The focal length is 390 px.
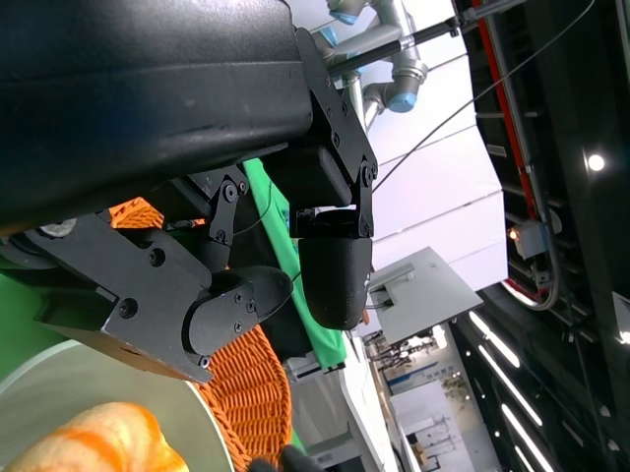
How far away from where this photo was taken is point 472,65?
4.05 metres

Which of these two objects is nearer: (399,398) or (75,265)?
(75,265)

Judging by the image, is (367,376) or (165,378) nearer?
(165,378)

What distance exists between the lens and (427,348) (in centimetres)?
473.1

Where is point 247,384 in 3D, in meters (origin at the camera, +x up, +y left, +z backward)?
(-0.183, 0.091, -0.476)

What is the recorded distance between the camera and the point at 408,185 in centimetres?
202.9

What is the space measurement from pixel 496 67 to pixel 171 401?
4067 mm

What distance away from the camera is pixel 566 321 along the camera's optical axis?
167.46 inches

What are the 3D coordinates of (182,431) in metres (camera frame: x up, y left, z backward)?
(-0.134, 0.096, -0.264)

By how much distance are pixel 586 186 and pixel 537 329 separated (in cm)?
235.1

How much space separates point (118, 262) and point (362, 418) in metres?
1.21

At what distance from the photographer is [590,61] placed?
8.972 feet

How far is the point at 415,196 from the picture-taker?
2.06 meters

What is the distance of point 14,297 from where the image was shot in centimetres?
27.2

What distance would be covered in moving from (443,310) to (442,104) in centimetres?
107.0

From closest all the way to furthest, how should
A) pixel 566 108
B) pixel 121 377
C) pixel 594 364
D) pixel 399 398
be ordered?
pixel 121 377 → pixel 566 108 → pixel 594 364 → pixel 399 398

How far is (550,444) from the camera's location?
4.96 metres

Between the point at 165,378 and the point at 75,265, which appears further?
the point at 165,378

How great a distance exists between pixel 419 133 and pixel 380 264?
745 mm

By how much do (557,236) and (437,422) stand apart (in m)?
2.71

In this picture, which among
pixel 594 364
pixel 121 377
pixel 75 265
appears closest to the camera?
pixel 75 265

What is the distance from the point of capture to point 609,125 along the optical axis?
9.507ft

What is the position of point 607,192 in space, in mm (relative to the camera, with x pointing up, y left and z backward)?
(361, -2319, -3083)
